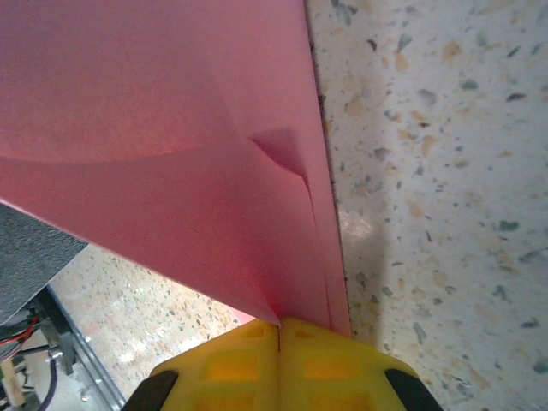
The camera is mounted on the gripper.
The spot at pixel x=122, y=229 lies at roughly 80 millimeters from the camera.
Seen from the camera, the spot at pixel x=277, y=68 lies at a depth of 64 millimeters.
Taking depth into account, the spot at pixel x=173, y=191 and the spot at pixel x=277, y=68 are 36 millimeters apart.
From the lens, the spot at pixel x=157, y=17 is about 67 millimeters away.
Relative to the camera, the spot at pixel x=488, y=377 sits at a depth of 60 millimeters.
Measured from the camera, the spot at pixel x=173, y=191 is 77 millimeters away.
